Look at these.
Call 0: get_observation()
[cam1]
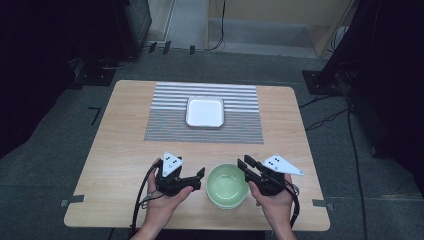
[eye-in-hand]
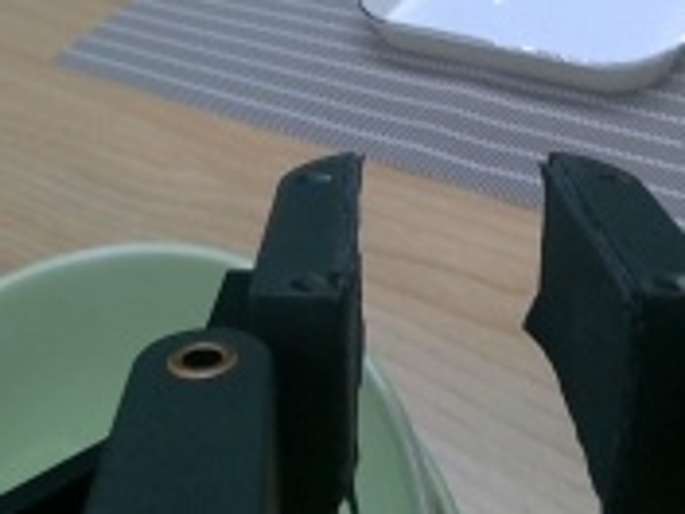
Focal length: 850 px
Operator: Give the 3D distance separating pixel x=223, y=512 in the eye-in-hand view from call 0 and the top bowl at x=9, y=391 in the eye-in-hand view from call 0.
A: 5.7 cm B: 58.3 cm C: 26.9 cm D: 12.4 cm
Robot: D: 12.4 cm
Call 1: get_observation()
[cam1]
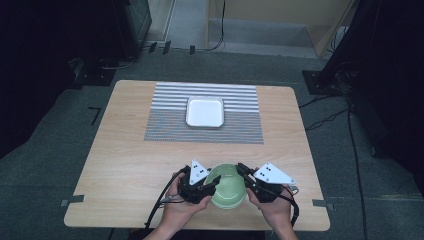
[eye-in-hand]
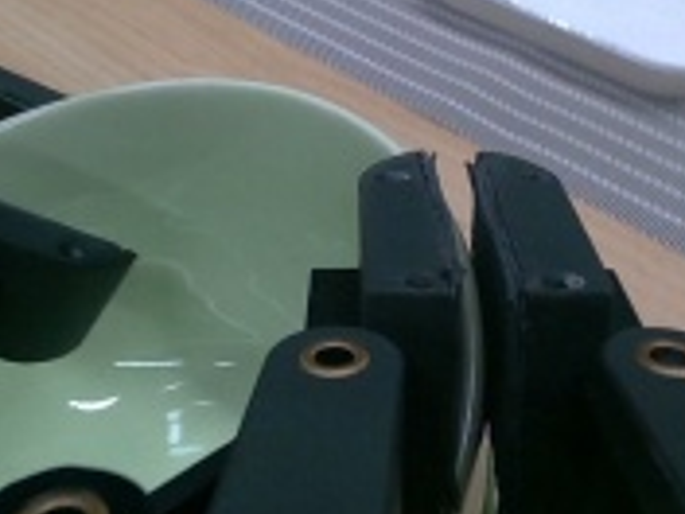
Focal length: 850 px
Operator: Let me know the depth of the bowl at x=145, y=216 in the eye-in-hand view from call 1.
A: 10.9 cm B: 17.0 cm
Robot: B: 17.0 cm
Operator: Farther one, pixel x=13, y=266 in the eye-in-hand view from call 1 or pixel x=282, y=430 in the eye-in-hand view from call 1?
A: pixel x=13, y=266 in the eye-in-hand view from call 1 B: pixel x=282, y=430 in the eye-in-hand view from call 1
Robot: A: pixel x=13, y=266 in the eye-in-hand view from call 1
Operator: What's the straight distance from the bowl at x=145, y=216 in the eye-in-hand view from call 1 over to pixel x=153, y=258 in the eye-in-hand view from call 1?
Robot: 0.9 cm
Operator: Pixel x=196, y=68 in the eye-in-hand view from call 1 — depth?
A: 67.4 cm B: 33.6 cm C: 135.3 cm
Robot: B: 33.6 cm
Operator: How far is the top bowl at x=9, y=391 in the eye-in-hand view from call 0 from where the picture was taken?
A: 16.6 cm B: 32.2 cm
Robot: A: 16.6 cm
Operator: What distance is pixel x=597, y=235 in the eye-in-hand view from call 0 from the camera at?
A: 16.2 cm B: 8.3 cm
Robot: B: 8.3 cm
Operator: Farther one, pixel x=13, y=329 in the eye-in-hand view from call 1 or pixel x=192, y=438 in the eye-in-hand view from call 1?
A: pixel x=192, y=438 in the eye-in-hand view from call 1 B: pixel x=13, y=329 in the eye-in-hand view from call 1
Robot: A: pixel x=192, y=438 in the eye-in-hand view from call 1
